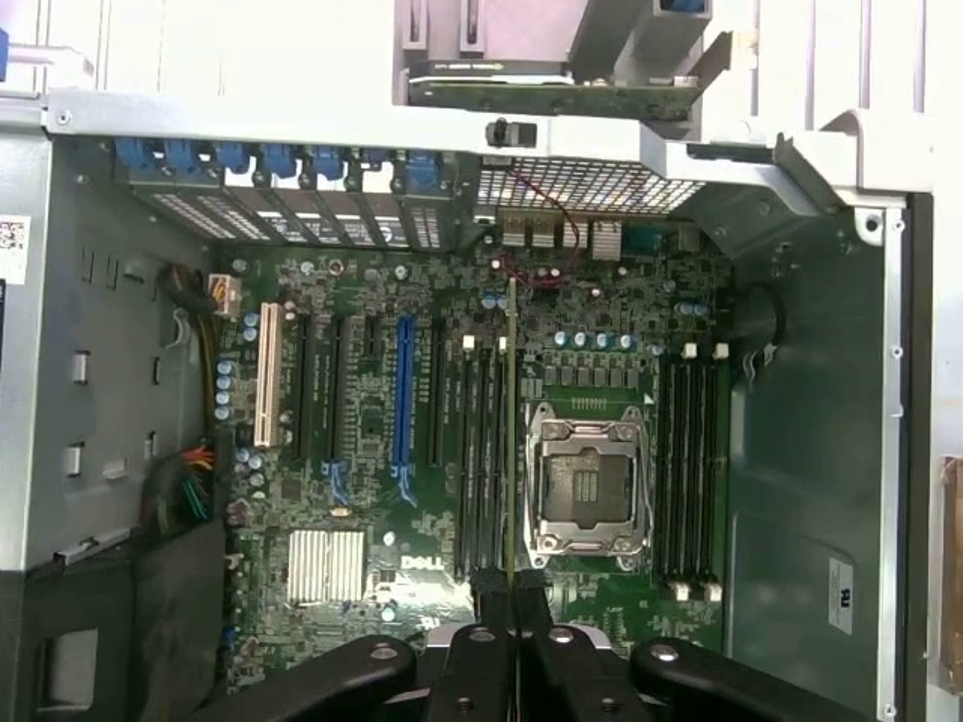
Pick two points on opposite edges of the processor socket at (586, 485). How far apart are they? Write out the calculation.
Real span ≈ 8.2 cm
Edges: (585, 553), (587, 421)
Span in pixels = √((587 - 585)² + (553 - 421)²) = 132 px
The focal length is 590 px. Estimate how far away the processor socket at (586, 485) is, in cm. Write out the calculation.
Depth = focal length × real span / span in pixels = 590 × 8.2 / 132 = 36.7 cm
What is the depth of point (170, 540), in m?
0.280
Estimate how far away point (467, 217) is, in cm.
35.7
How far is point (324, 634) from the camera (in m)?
0.362
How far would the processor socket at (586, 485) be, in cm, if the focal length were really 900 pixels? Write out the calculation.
Depth = focal length × real span / span in pixels = 900 × 8.2 / 132 = 55.9 cm
